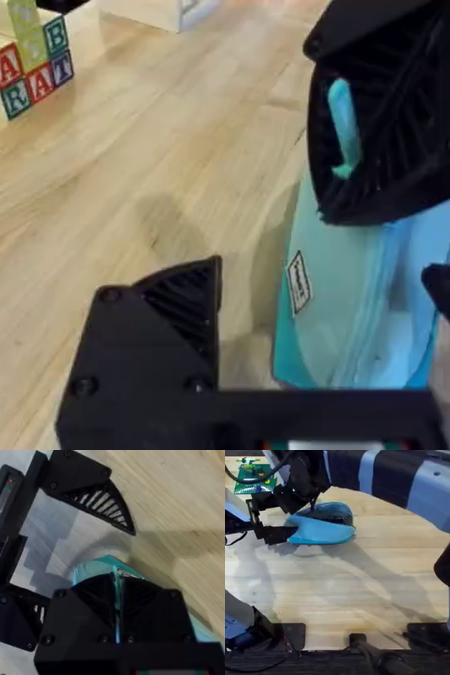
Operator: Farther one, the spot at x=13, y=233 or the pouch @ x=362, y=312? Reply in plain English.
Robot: Of the two, the spot at x=13, y=233 and the pouch @ x=362, y=312, the farther is the spot at x=13, y=233.
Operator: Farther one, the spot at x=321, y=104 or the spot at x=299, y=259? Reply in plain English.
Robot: Of the two, the spot at x=321, y=104 and the spot at x=299, y=259, the farther is the spot at x=299, y=259.
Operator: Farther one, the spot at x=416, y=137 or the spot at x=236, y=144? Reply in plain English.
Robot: Of the two, the spot at x=416, y=137 and the spot at x=236, y=144, the farther is the spot at x=236, y=144.
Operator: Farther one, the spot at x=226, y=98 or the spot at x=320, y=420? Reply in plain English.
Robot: Of the two, the spot at x=226, y=98 and the spot at x=320, y=420, the farther is the spot at x=226, y=98.
